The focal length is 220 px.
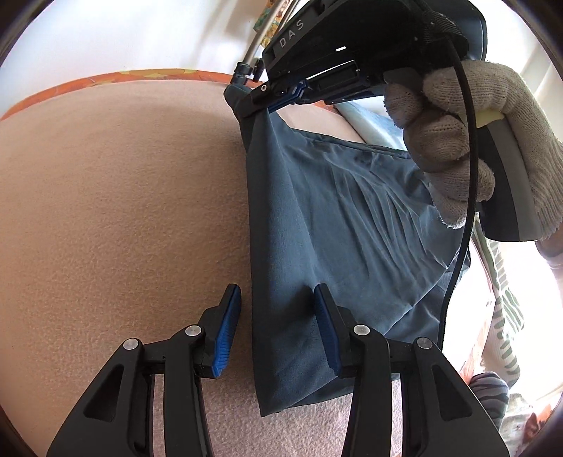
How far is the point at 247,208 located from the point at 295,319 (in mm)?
86

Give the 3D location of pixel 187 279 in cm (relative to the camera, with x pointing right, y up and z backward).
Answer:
(-5.1, -2.5, -11.4)

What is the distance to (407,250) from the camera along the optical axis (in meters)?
0.19

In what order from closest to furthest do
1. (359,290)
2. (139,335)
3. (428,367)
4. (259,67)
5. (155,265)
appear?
(428,367) → (139,335) → (155,265) → (359,290) → (259,67)

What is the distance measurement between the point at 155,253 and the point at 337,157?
0.20 m

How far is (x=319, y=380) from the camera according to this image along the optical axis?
0.330ft

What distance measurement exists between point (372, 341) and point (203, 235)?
0.11 metres

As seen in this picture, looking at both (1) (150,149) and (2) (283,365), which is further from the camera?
(1) (150,149)

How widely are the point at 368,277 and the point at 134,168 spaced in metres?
0.20

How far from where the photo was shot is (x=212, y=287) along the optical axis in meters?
0.12

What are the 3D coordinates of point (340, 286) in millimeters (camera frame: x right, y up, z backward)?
(44, -36, -142)

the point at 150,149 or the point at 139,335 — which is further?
the point at 150,149

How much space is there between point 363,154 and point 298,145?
0.305 feet

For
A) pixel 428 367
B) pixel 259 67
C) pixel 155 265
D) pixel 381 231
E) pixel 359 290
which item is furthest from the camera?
pixel 259 67

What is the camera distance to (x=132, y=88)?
0.19 meters

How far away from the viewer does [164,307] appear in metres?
0.10

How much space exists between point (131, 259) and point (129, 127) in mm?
142

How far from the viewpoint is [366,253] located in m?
0.17

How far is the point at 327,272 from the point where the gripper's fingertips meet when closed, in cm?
3.7

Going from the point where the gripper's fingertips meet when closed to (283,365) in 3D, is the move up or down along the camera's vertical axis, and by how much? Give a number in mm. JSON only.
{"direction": "down", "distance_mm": 34}

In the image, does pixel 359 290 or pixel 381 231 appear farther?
pixel 381 231

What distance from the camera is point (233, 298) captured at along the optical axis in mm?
103

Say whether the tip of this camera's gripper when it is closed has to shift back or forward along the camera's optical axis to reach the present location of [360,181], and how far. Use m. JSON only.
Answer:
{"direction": "forward", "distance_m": 0.079}

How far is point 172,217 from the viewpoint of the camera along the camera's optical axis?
13.0cm

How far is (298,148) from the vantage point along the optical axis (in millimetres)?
207

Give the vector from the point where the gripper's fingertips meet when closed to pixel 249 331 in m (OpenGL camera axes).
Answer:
(-0.016, -0.020, 0.016)

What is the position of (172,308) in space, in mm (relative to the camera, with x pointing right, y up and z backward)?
(-56, -39, -102)
